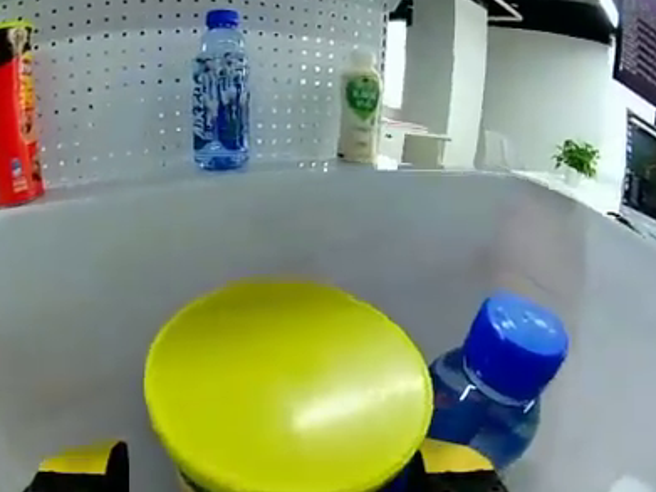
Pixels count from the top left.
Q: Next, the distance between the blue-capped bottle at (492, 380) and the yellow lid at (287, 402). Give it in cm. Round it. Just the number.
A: 8
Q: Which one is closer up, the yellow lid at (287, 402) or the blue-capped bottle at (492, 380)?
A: yellow lid
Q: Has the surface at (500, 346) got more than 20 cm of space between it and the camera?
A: no
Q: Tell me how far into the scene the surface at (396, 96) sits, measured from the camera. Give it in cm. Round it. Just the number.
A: 448
